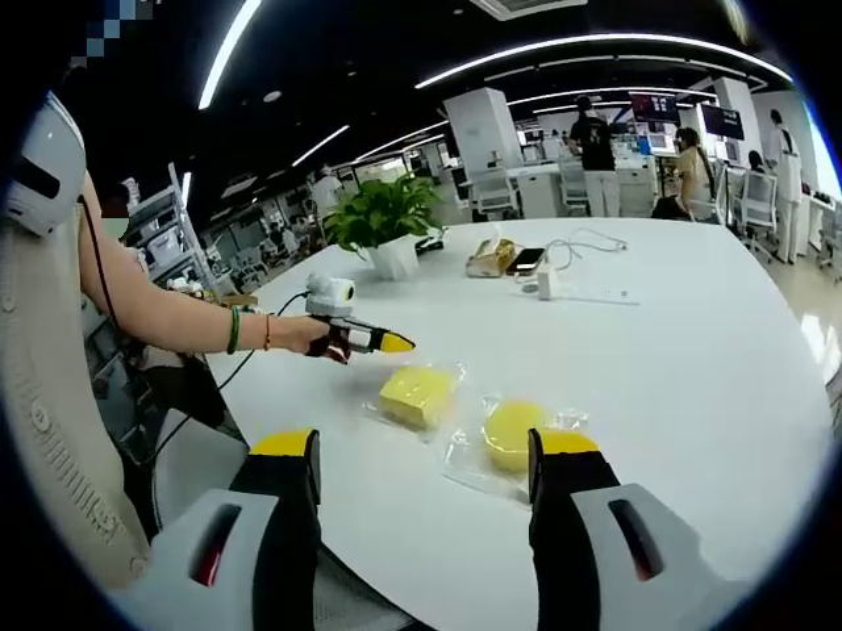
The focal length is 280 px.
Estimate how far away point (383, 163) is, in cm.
502.1
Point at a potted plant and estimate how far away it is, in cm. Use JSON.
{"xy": [384, 217], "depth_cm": 73.8}
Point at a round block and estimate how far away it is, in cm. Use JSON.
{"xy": [511, 433], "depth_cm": 27.1}
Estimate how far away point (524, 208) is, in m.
2.948
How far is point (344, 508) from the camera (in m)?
0.273
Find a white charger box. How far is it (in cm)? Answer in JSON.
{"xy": [546, 283], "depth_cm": 51.6}
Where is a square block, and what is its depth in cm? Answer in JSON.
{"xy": [420, 393], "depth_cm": 36.7}
